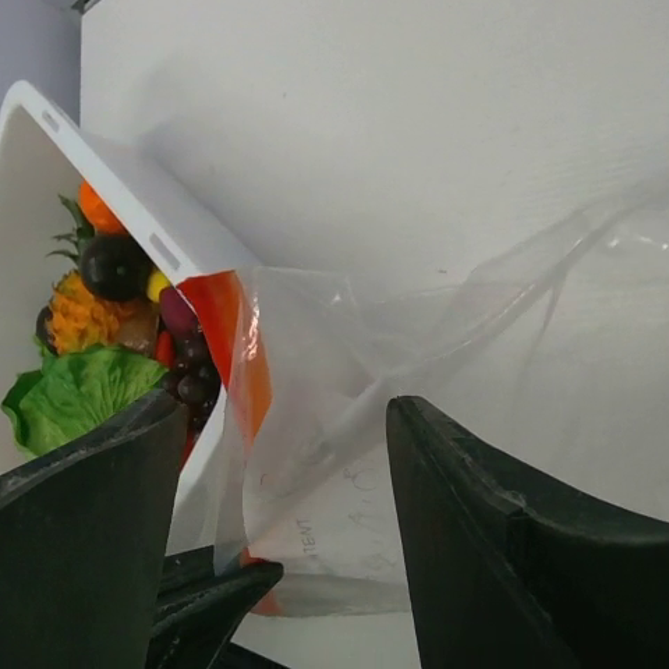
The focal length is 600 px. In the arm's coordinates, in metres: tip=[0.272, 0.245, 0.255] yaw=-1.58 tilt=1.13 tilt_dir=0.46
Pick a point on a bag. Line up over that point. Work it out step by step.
Bag: pixel (657, 351)
Going straight down, the gripper lands at: (604, 387)
Offset right in the image ≈ 0.026 m
Offset up in the image ≈ 0.019 m
Image right, in the arm's axes = (cos(yaw), sin(yaw)) = (cos(-1.58), sin(-1.58)) = (-0.009, -1.000)
Image up, in the arm's axes = (-sin(yaw), cos(yaw)) = (1.000, -0.009)
Move = offset right * image right + offset up * image up = 0.026 * (-0.009, -1.000) + 0.019 * (1.000, -0.009) = (0.019, -0.026) m
New position = tip + move = (0.272, 0.245) + (0.019, -0.026) = (0.291, 0.219) m
Distance to move = sqrt(0.019^2 + (-0.026)^2) = 0.032 m
Lined up before the move (within 0.02 m)? 0.032 >= 0.02, so no
